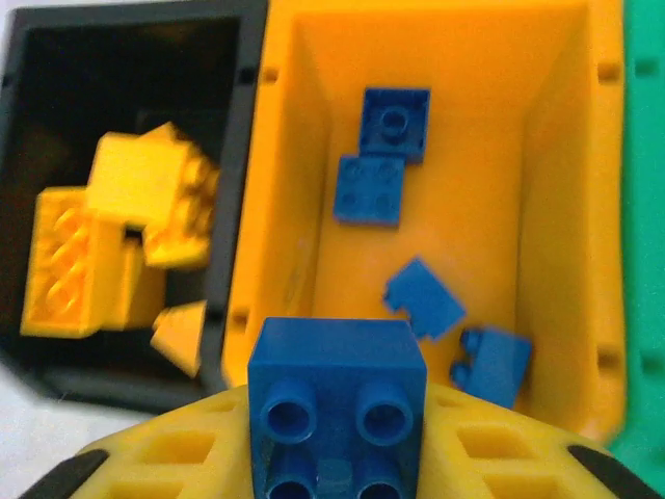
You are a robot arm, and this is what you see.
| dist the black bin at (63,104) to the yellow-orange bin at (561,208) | 9.1 inches |
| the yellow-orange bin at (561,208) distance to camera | 5.6 inches |
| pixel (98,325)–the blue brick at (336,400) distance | 6.1 inches |
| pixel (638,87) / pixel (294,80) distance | 4.5 inches |
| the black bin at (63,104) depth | 8.0 inches |
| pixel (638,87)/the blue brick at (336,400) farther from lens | pixel (638,87) |
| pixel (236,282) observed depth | 5.5 inches |
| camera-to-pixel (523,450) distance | 2.6 inches |
